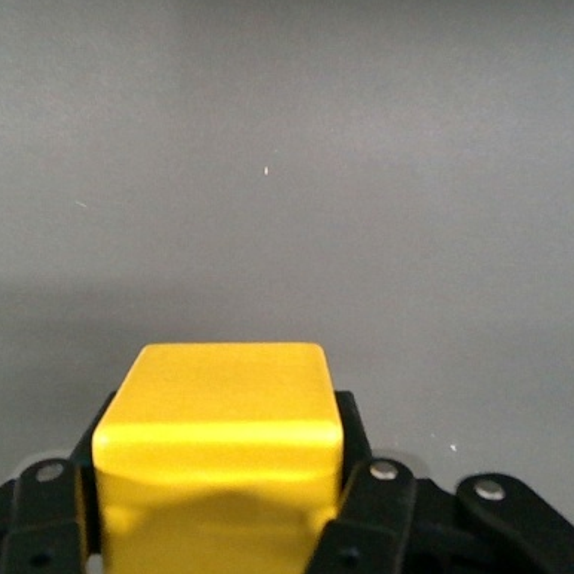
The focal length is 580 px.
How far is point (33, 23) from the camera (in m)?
0.38
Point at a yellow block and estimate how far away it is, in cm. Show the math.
Location: (217, 442)
Endpoints: (95, 460), (341, 460)
Size in the image = 341 - 95 = 246 px
Physical size ~ 4.9 cm
Depth = focal length * physical size / size in the image = 580 * 4.9 / 246 = 11.6 cm
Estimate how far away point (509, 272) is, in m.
0.40
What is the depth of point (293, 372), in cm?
13.9
